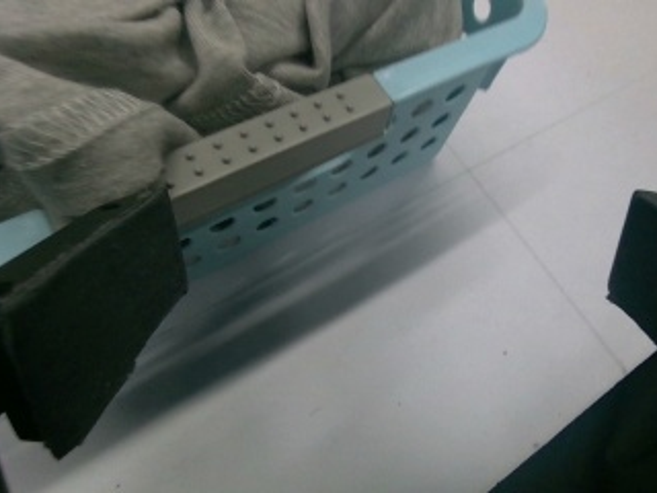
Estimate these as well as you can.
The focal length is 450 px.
<question>What is the direct line distance between the grey cloth at [132, 70] and the surface at [495, 126]? Tell me briefly.</question>
<answer>I get 170 millimeters.</answer>
<question>How far apart, point to point, are the basket at [421, 83] and the surface at [302, 471]? Tell me briefly.</question>
<answer>Roughly 126 millimeters in a straight line.</answer>
<question>Checking: how far is the grey cloth at [132, 70] from my camera right now? Tell me briefly.</question>
<answer>That's 95 millimeters.</answer>
<question>Based on this photo, what's the distance between the surface at [288, 79] and the surface at [272, 296]? Tell me briefly.</question>
<answer>Around 84 millimeters, point to point.</answer>
<question>how far away is the basket at [421, 83] from the camera in this shot
Tell me briefly.</question>
<answer>It's 112 millimeters away.</answer>
<question>What's the camera's distance to the surface at [495, 126]? Tell me briefly.</question>
<answer>The surface at [495, 126] sits about 211 millimeters away.</answer>
<question>Depth of the surface at [547, 418] from the viewer? Tell me briefly.</question>
<answer>Estimated at 160 millimeters.</answer>
